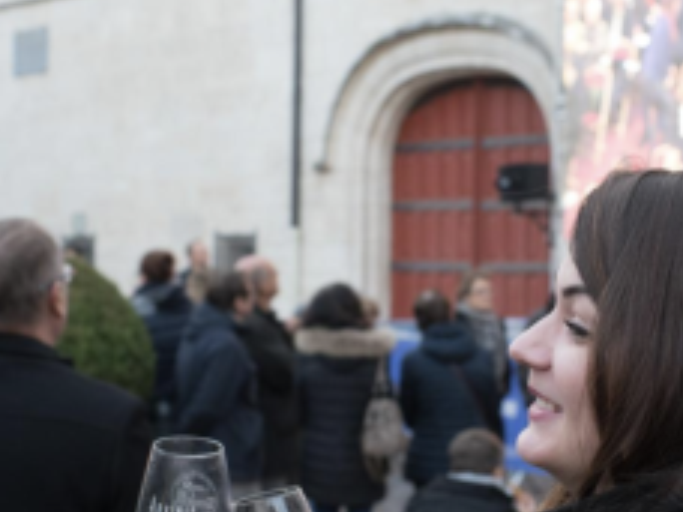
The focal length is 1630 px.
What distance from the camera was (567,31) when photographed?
575 inches

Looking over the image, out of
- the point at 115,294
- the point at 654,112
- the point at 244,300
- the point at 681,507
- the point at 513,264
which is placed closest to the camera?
the point at 681,507

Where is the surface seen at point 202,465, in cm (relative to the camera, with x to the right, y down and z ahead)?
(-20, 30, 237)

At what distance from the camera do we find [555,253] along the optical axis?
1515cm

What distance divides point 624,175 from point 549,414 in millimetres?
295

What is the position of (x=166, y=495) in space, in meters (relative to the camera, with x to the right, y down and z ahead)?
(-0.25, 0.35, 2.38)

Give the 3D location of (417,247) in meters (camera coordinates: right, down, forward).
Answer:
(0.85, -0.10, 18.15)

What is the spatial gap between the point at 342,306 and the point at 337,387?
43 cm

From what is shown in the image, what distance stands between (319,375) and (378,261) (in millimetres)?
9488

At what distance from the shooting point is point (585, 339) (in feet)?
6.13

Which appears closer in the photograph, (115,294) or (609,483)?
(609,483)

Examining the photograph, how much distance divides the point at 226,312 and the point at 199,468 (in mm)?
6135

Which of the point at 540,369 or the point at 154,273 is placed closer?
the point at 540,369

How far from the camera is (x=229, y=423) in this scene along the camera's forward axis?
830 centimetres

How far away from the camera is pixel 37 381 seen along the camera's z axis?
3684mm

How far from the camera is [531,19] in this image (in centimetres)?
1563

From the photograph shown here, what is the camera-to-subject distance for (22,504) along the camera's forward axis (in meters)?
3.60

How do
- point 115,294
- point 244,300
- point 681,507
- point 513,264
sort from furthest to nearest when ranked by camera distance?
point 513,264 → point 244,300 → point 115,294 → point 681,507

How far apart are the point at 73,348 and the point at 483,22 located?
10102 mm

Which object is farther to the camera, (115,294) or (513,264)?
(513,264)

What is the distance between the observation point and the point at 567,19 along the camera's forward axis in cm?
1460

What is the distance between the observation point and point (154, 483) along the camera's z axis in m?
2.39

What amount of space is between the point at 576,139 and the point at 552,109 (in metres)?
1.16
